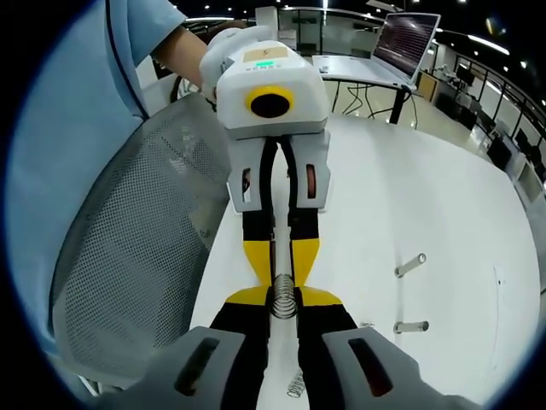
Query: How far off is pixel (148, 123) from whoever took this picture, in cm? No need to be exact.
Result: ~18 cm
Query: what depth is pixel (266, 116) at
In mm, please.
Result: ~100 mm
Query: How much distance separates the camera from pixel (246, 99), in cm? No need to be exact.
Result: ~9 cm
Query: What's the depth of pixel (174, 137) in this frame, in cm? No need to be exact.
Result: ~22 cm
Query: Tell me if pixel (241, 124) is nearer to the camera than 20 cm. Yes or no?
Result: yes
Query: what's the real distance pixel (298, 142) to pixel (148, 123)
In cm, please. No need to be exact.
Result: ~22 cm
